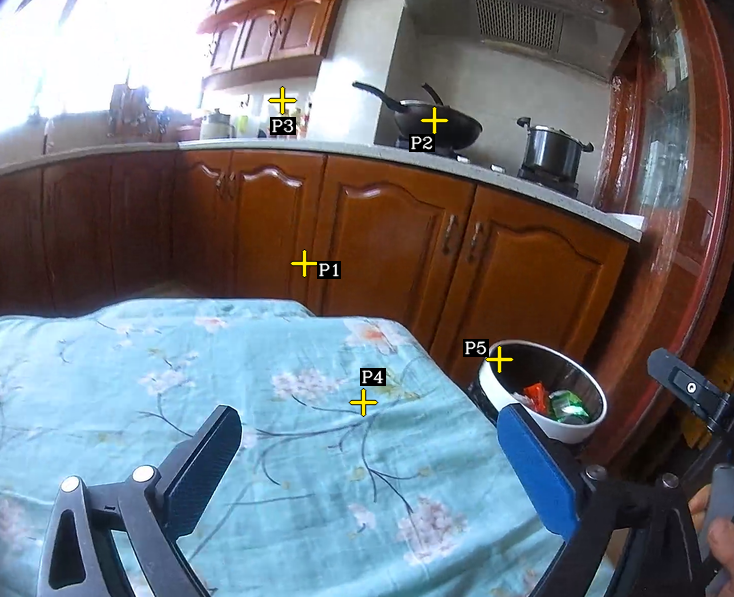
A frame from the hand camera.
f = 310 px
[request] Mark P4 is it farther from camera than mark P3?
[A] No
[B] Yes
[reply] A
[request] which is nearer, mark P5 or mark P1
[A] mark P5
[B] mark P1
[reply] A
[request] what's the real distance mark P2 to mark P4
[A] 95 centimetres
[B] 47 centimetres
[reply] A
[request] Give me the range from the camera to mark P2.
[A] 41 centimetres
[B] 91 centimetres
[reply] B
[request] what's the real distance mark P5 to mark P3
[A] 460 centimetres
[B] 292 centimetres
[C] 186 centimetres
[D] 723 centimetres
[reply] C
